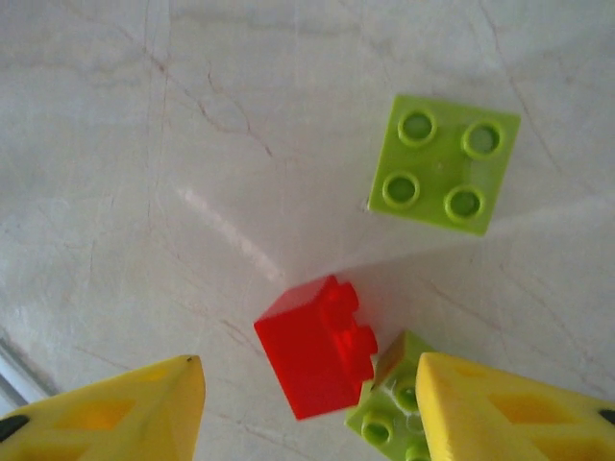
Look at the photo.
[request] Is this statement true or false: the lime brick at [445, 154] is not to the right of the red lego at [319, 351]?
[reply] false
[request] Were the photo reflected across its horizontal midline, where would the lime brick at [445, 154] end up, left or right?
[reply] right
